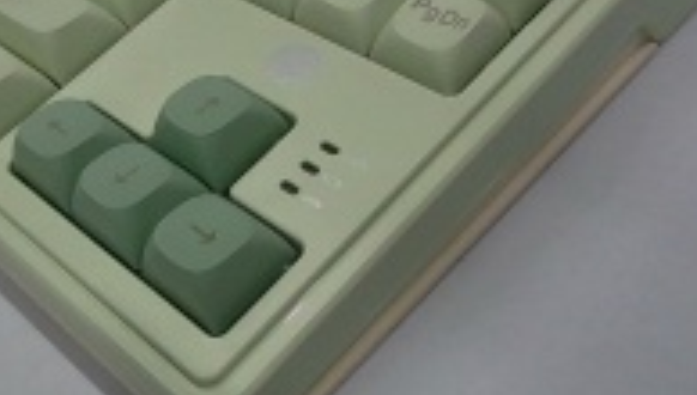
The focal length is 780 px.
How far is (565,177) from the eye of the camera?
0.155 meters

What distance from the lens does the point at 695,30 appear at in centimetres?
17.8

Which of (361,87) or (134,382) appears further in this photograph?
(361,87)

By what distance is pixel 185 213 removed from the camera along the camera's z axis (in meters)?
0.117

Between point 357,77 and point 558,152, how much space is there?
4.4 cm

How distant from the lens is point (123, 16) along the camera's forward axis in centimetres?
15.8

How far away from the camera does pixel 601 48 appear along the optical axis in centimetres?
15.2

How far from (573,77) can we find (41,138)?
0.312 feet

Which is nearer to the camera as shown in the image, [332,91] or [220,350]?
[220,350]

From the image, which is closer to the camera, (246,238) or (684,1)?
(246,238)

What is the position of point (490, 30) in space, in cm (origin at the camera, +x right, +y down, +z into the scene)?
(2.3, -2.8, 13.8)

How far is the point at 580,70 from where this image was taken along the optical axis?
0.149 meters

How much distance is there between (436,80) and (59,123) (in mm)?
65

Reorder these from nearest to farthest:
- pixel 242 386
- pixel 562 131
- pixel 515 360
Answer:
1. pixel 242 386
2. pixel 515 360
3. pixel 562 131

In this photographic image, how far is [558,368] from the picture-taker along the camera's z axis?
0.425ft

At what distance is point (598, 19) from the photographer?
0.145 metres

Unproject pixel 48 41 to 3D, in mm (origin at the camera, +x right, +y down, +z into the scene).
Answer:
(-58, -30, 149)

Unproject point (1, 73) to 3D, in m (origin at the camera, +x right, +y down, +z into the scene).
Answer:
(-0.066, -0.024, 0.144)

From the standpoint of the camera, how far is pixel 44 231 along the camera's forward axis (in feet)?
0.419

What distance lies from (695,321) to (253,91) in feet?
0.277

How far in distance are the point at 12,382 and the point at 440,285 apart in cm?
7.9

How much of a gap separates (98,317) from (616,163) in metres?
0.100

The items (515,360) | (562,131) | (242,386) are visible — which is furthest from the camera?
(562,131)
